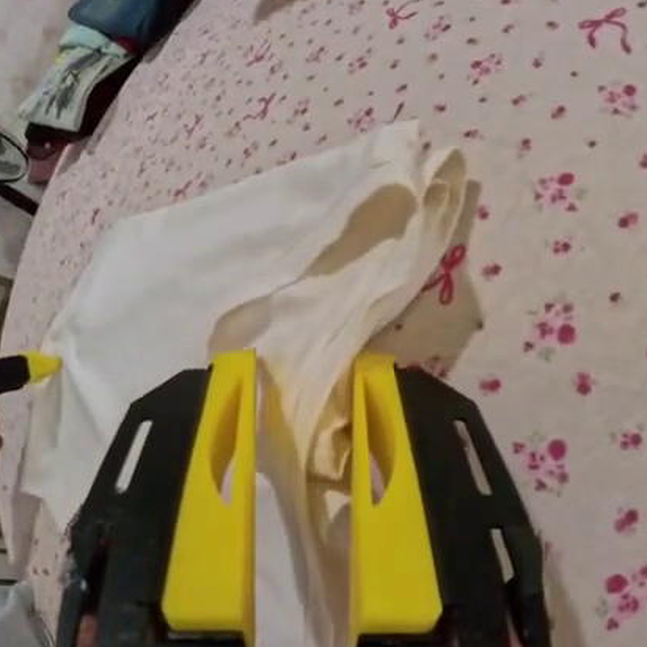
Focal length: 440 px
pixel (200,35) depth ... 0.440 m
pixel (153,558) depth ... 0.062 m
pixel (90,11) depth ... 0.566 m
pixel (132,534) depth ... 0.066 m
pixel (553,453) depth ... 0.111 m
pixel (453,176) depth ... 0.148 m
